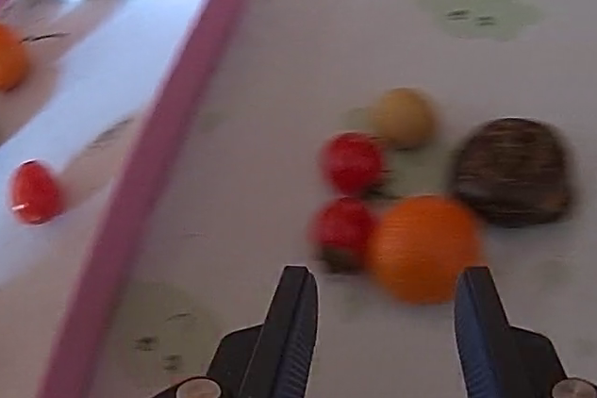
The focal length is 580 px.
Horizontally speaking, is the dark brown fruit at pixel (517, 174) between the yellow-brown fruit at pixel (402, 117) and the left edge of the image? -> No.
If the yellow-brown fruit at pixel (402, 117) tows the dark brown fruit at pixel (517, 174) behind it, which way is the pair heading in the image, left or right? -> Left.
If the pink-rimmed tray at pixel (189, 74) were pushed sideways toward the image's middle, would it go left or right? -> Right.
